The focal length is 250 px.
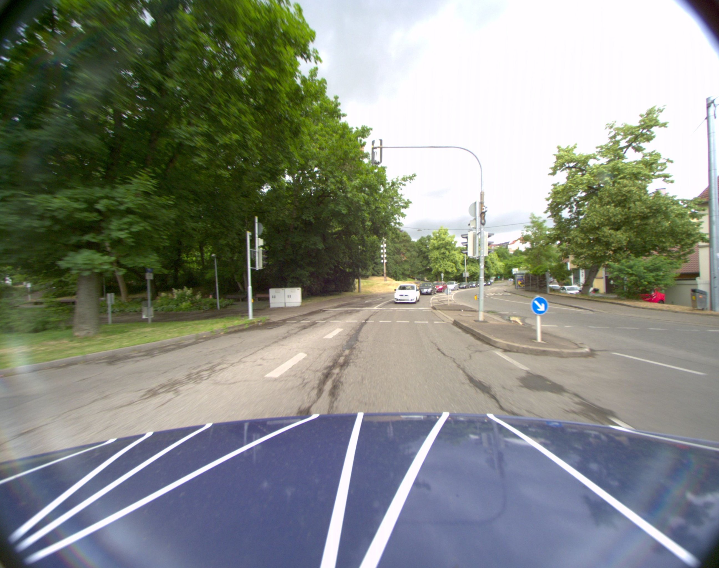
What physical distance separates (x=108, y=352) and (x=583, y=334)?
45.6 feet

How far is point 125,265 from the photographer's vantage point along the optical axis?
8.24m

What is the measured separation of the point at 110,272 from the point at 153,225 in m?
1.80

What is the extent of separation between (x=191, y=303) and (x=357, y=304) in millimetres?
12430

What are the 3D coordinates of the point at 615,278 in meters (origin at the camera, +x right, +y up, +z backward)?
(13.89, 0.46, -13.78)

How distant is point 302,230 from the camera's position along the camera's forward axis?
18829 millimetres

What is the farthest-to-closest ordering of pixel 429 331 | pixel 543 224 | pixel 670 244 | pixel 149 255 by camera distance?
pixel 543 224, pixel 670 244, pixel 149 255, pixel 429 331

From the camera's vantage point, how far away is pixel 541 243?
26.6 meters

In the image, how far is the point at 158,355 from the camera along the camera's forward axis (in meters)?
6.85

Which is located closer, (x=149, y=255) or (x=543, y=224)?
(x=149, y=255)

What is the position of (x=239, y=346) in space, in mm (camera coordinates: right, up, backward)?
(-3555, -1749, -7377)

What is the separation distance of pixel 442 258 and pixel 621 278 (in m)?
51.1

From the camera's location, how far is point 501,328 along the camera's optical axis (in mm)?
8438

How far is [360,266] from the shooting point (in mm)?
27685

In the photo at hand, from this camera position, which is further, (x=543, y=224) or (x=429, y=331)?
(x=543, y=224)

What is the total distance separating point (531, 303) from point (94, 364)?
22128 mm

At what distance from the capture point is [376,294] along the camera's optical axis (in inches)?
1282

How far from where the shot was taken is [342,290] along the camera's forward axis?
31126mm

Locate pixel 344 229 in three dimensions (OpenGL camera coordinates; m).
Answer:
(-1.71, 5.95, -26.30)

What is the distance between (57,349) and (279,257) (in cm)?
1194

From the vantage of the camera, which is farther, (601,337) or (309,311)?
(309,311)

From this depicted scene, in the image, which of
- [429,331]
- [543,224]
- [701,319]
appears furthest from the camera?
[543,224]

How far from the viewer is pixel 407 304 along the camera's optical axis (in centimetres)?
1934
